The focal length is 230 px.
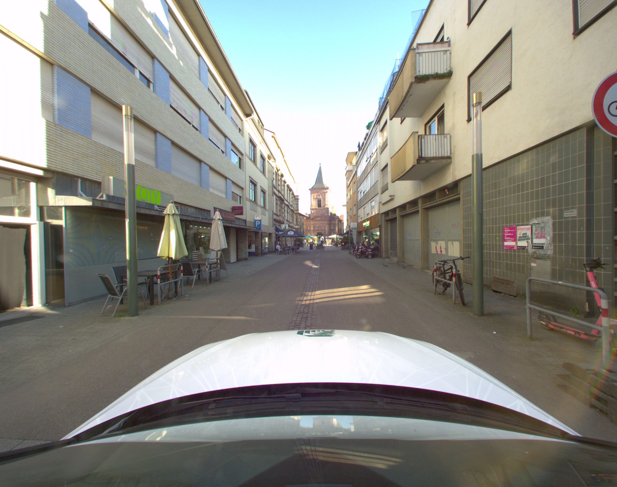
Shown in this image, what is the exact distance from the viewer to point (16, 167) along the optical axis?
4888mm

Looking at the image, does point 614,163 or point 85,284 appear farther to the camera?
point 85,284

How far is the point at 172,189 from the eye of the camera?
9.72m

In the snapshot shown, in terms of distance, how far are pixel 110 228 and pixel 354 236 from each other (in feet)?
107

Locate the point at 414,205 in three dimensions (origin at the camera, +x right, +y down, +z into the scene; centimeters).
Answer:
(590, -210, 1347)

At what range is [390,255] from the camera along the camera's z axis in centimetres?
1882

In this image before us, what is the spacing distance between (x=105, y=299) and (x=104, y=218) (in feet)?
7.51

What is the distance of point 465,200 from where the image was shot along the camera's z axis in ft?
26.4

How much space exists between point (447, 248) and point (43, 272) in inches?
517

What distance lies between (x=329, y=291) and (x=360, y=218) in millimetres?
24169

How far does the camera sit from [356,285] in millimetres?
8030

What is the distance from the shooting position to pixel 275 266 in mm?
14497

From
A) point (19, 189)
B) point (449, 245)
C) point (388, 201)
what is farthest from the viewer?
point (388, 201)

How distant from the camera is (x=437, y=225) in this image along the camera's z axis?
35.8 feet

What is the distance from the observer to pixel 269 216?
93.2 feet

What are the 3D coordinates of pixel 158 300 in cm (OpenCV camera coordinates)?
(-409, 152, 612)

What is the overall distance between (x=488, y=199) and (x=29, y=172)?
458 inches

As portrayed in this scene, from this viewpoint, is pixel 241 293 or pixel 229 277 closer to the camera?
pixel 241 293

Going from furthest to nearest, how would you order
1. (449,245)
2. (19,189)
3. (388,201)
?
(388,201), (449,245), (19,189)

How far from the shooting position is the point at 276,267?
1359 centimetres

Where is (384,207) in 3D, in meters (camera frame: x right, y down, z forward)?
(5.64, -2.71, 18.20)

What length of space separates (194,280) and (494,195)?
35.1 ft
